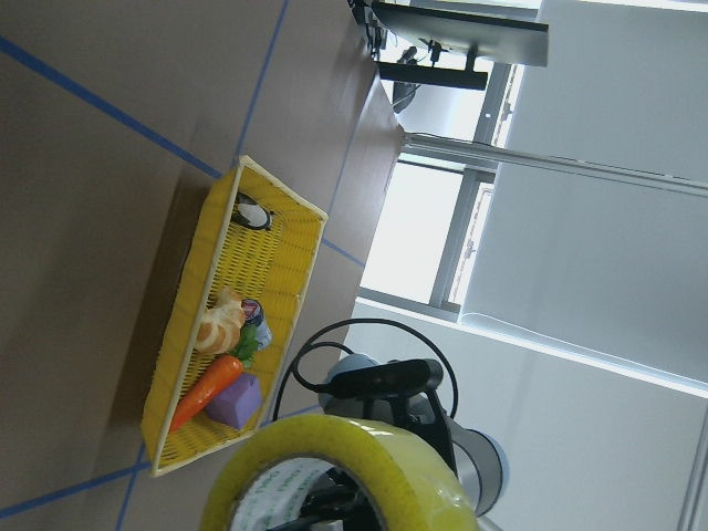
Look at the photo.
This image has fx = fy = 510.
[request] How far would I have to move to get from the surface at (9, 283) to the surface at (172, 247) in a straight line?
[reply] About 20.7 cm.
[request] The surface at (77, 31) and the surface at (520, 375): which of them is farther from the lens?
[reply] The surface at (520, 375).
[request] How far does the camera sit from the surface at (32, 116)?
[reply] About 41.4 cm.
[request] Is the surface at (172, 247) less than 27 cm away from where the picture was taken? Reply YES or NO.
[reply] NO.
